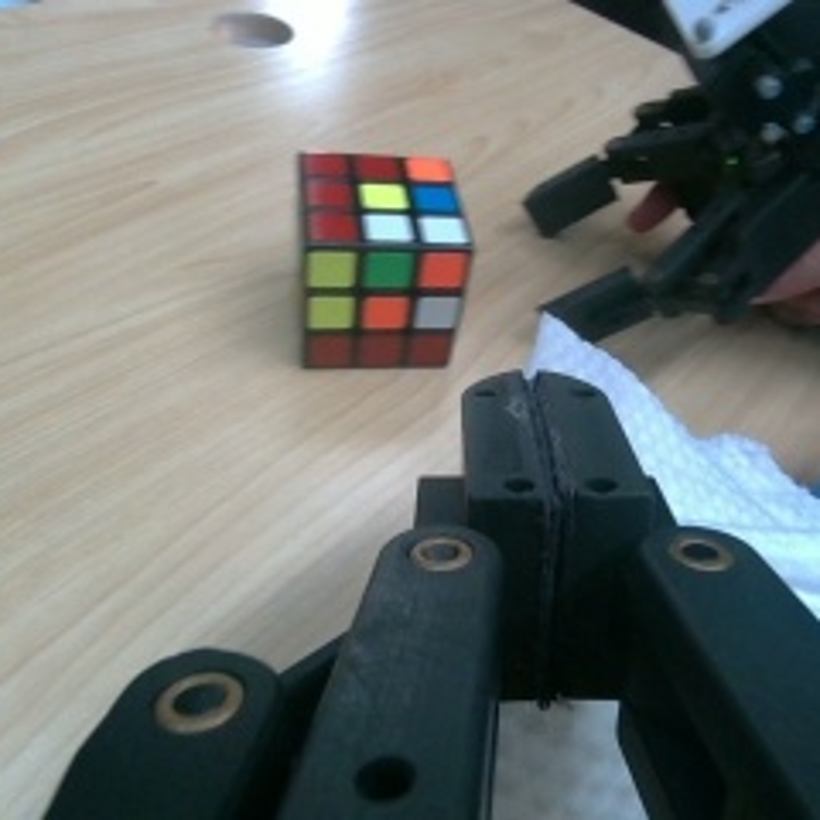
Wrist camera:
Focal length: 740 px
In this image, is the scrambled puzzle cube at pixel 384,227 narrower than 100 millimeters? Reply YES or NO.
YES
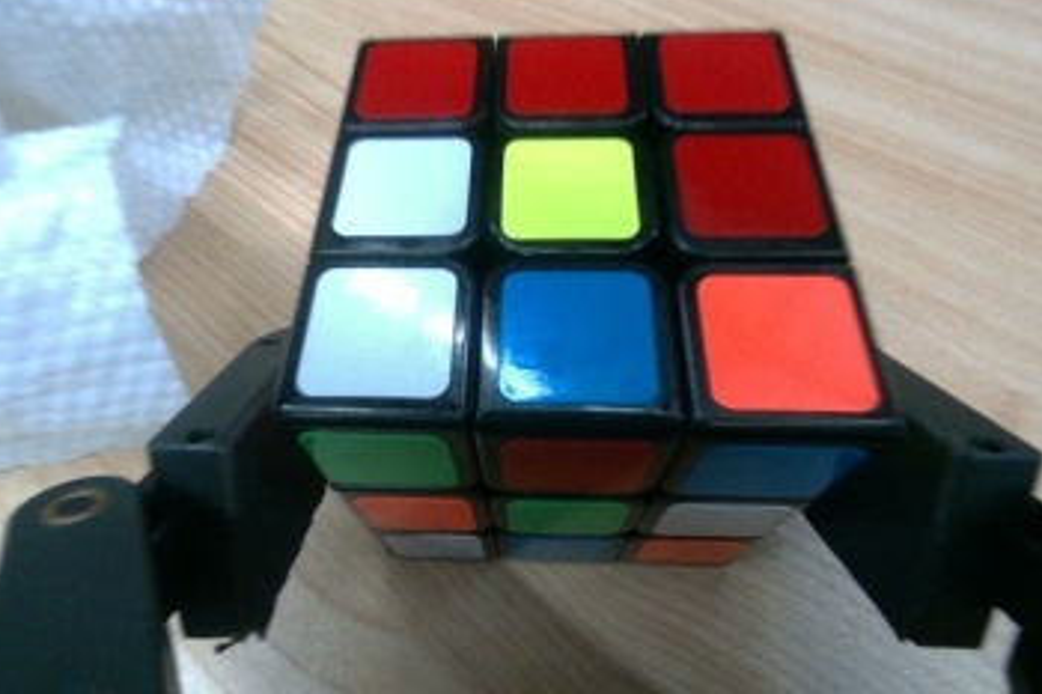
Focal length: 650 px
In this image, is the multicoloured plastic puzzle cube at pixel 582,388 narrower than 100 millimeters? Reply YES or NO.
YES
